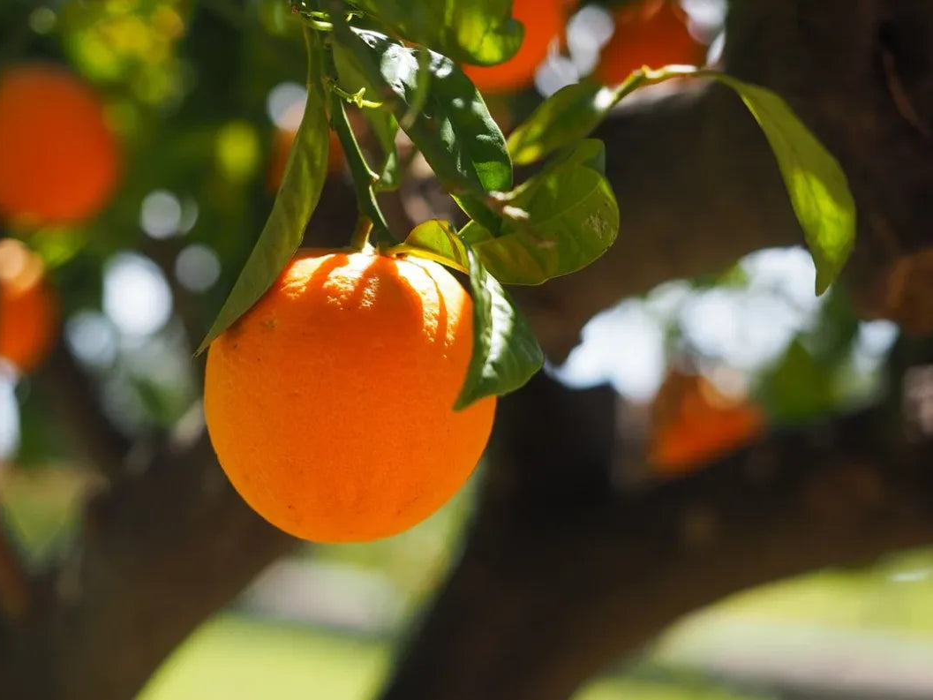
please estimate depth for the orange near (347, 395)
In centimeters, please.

About 42.3cm.

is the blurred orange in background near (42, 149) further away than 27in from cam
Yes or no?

Yes.

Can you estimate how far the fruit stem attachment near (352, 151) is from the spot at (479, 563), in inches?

About 22.7in.

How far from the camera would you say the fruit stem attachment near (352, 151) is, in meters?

About 0.435m.

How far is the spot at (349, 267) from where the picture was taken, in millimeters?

About 437mm.

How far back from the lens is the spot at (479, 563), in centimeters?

About 98.1cm.

